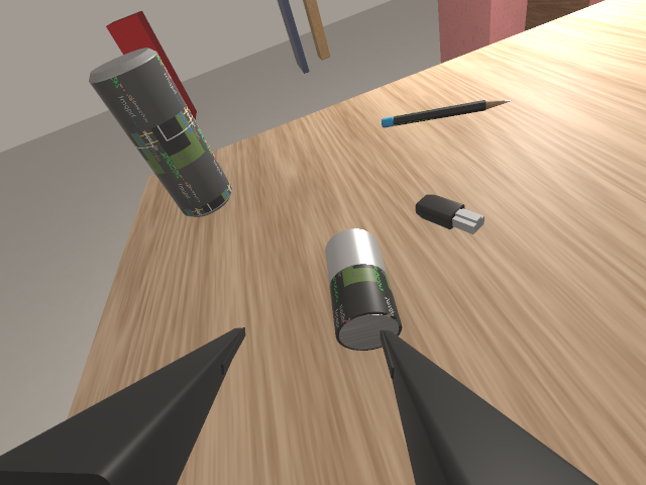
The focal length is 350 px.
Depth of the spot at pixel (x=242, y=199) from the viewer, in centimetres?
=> Approximately 32.8 centimetres.
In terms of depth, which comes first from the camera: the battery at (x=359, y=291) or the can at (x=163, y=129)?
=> The battery is nearer.
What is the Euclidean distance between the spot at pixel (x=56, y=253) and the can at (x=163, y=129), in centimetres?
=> 214.3 centimetres
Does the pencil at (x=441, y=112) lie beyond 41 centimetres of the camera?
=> No
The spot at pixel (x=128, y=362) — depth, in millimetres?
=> The depth is 223 millimetres.
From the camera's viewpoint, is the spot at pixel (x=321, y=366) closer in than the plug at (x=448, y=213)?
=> Yes
